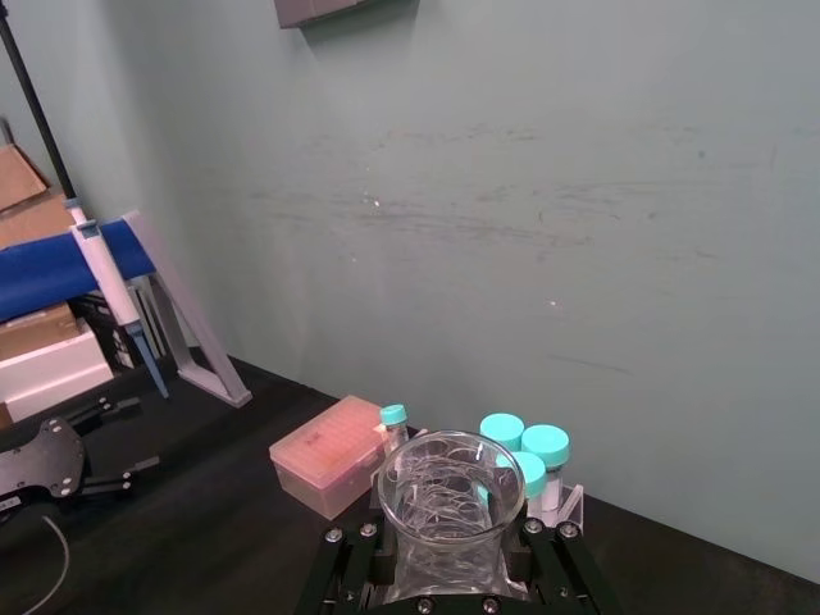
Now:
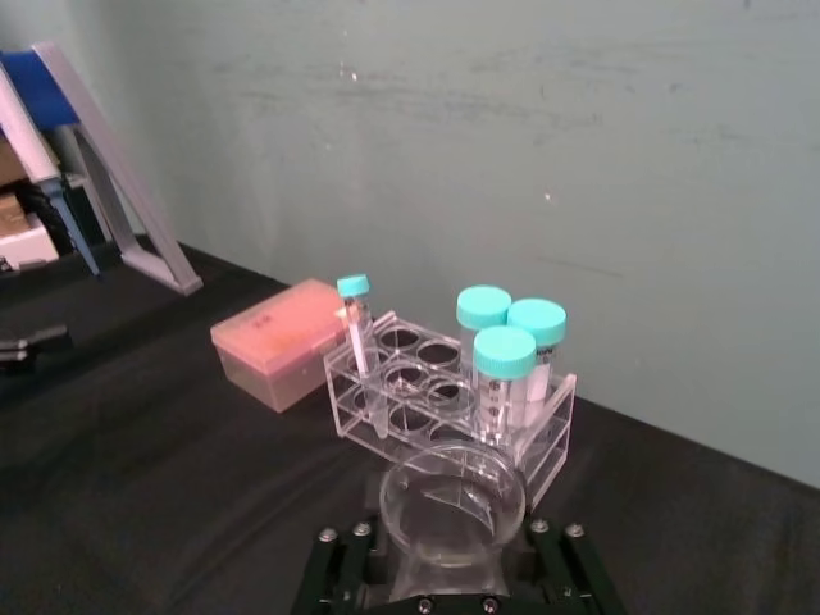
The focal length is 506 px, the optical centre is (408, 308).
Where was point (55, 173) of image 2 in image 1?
[138, 317]
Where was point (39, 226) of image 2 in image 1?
[87, 330]
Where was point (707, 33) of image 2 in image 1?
[673, 176]
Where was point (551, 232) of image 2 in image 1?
[559, 334]
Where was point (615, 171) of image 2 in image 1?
[610, 282]
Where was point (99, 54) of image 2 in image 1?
[149, 182]
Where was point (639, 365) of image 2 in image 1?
[652, 453]
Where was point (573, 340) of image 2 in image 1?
[588, 430]
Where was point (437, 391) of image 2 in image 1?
hidden
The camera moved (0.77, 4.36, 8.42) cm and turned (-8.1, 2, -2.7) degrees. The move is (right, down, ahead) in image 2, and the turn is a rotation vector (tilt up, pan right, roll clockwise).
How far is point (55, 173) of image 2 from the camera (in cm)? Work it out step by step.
Same point in image 1: (138, 317)
Lens distortion: small
With the camera's turn undone = (138, 317) rotated by (8.1, -2, 2.7) degrees = (114, 231)
Parallax in x = 114 - 55 = 59 px
Pixels from centre = 114 - 408 = -294 px
Depth = (focal length * move right - pixels from centre * move ahead) / parallax = (506 * 0.77 - (-294) * 8.42) / 59 = (389.62 - (-2475.48)) / 59 = 2865.1 / 59 = 48.6 cm
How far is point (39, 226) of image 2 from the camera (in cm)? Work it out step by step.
Same point in image 1: (87, 330)
Lens distortion: small
With the camera's turn undone = (87, 330) rotated by (8.1, -2, 2.7) degrees = (61, 242)
Parallax in x = 61 - 39 = 22 px
Pixels from centre = 61 - 408 = -347 px
Depth = (focal length * move right - pixels from centre * move ahead) / parallax = (506 * 0.77 - (-347) * 8.42) / 22 = (389.62 - (-2921.74)) / 22 = 3311.36 / 22 = 150.5 cm
